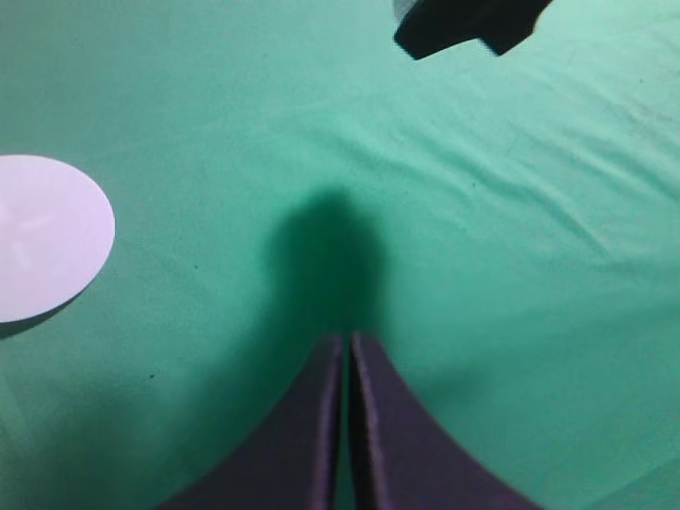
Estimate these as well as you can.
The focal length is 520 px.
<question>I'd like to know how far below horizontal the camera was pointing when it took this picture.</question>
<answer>63 degrees</answer>
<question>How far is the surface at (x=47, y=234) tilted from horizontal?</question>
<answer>6 degrees</answer>
